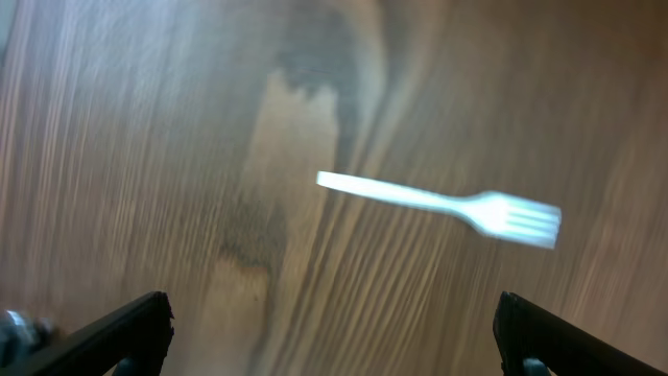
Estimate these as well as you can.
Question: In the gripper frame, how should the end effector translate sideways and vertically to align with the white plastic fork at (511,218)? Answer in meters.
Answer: right: 0.135m, down: 0.061m

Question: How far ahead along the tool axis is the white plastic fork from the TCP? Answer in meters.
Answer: about 0.150m

